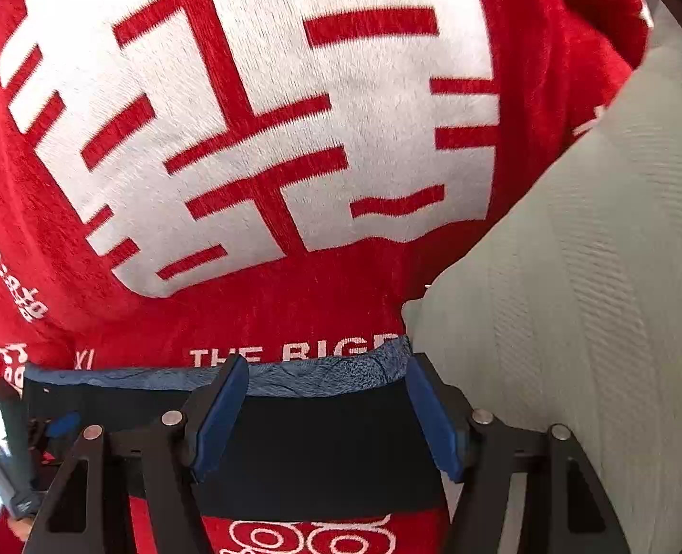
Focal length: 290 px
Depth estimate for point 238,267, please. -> Around 21.0 centimeters.
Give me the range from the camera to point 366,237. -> Around 19.4 centimeters.
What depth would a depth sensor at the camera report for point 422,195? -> Around 17.1 centimeters.
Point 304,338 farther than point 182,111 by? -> Around 13.3 centimeters.
